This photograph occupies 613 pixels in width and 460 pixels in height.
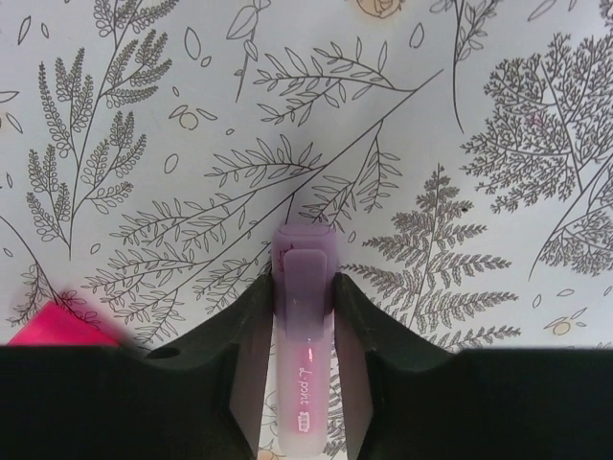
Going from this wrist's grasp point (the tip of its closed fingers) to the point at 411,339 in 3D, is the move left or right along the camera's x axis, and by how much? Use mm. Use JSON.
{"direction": "right", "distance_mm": 24}

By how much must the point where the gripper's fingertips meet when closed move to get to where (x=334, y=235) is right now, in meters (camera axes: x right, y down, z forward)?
(0.012, -0.019, -0.008)

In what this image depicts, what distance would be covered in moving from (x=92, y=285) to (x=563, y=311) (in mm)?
201

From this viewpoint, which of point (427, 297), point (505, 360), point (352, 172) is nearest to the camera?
point (505, 360)

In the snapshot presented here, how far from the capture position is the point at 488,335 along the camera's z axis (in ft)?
0.551

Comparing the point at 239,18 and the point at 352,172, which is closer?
the point at 239,18

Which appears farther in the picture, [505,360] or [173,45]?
[173,45]

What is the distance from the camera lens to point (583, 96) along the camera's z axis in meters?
0.127

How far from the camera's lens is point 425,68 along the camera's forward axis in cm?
12.2

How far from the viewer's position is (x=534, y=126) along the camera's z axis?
0.429 feet

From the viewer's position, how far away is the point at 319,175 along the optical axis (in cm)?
13.6

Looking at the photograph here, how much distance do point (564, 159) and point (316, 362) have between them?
0.121 metres

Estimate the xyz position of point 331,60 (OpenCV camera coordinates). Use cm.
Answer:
(0.8, -5.6, 12.0)

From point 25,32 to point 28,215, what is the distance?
0.062 metres

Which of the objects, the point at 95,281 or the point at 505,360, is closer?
the point at 505,360

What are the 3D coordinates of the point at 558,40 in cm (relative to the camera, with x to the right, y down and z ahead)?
(8.1, -6.2, 12.0)

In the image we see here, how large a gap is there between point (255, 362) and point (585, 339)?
16.2 cm

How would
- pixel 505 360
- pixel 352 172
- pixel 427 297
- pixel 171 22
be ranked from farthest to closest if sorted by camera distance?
pixel 427 297, pixel 352 172, pixel 171 22, pixel 505 360

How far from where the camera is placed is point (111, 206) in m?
0.138

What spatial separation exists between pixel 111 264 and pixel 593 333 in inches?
8.32

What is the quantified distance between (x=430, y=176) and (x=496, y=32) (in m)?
0.050

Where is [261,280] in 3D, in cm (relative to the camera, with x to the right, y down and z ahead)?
(-1.6, 1.6, 13.3)

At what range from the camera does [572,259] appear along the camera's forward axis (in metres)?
0.153

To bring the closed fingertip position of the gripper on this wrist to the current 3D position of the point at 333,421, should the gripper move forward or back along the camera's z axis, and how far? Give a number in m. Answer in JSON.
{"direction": "forward", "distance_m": 0.038}

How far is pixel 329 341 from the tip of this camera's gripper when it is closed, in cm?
2.7

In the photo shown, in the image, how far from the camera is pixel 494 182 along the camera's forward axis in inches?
5.46

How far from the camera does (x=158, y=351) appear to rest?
74 mm
